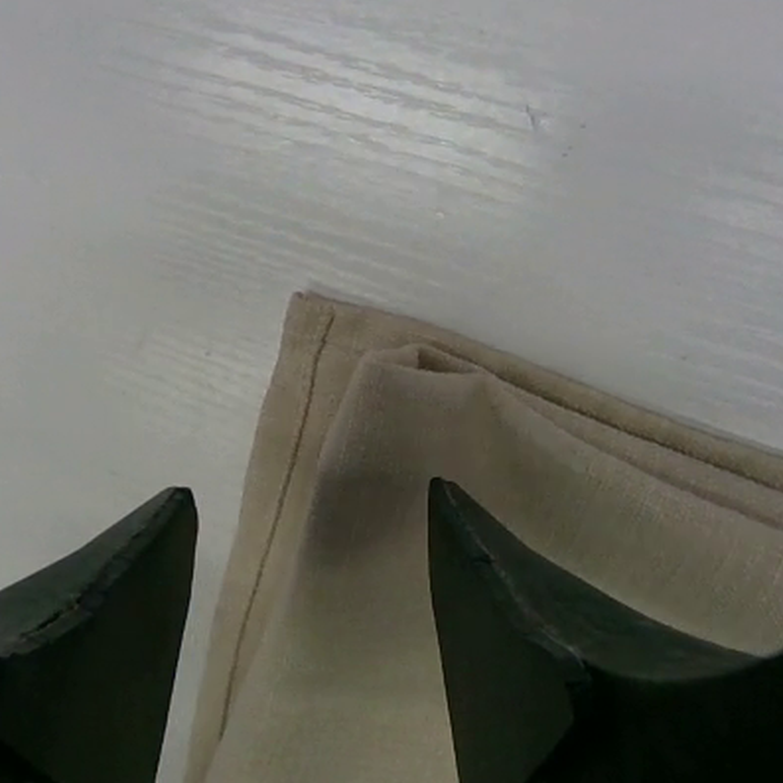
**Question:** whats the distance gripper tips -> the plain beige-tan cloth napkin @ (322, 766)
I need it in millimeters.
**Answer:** 90 millimeters.

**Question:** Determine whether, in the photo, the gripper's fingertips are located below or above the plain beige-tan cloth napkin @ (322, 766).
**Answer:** Above.

